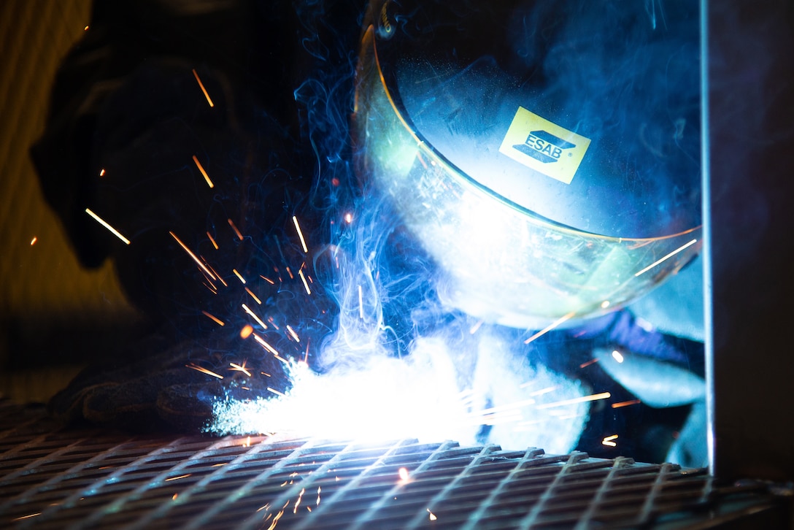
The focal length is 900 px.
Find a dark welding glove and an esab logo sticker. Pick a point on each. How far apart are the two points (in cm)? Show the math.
Dark welding glove: pixel (166, 385), depth ≈ 85.1 cm
Esab logo sticker: pixel (544, 146), depth ≈ 72.4 cm
Offset across the image ≈ 39.6 cm
Depth offset = 85.1 − 72.4 = 12.7 cm
Distance = √(offset across the image² + depth offset²) = √(39.6² + 12.7²) = 41.6 cm
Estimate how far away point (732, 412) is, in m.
0.616
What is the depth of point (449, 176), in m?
0.744
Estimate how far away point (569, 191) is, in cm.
72.7
